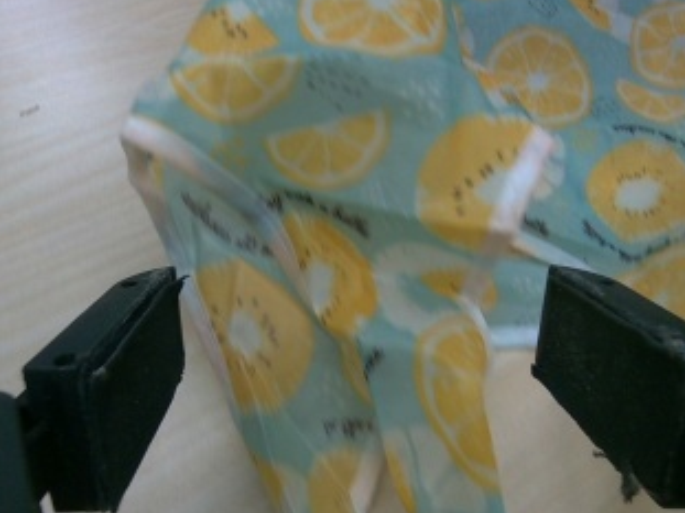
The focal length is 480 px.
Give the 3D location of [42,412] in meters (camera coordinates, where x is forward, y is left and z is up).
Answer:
(0.062, 0.040, -0.021)

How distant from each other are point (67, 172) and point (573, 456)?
221 millimetres

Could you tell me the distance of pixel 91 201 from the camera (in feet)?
0.617

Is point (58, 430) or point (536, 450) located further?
point (536, 450)

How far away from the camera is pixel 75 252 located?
0.577ft

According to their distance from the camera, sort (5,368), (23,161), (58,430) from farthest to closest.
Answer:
(23,161) → (5,368) → (58,430)

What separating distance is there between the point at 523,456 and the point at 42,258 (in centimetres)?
18.5

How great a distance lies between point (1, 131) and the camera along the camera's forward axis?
0.199 meters

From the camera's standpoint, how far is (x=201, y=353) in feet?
0.535

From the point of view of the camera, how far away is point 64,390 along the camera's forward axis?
2.41 inches

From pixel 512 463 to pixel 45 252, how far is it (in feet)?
0.598

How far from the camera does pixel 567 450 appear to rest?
0.542ft

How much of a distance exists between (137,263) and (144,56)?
4.76 inches

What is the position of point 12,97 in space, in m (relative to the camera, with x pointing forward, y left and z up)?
(0.209, 0.150, 0.072)

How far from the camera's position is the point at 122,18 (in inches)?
9.74

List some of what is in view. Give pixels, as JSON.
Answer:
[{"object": "white-edged handle", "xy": [518, 192]}]

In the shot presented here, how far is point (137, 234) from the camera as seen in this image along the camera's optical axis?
0.184 m

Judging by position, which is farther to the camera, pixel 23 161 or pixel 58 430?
pixel 23 161
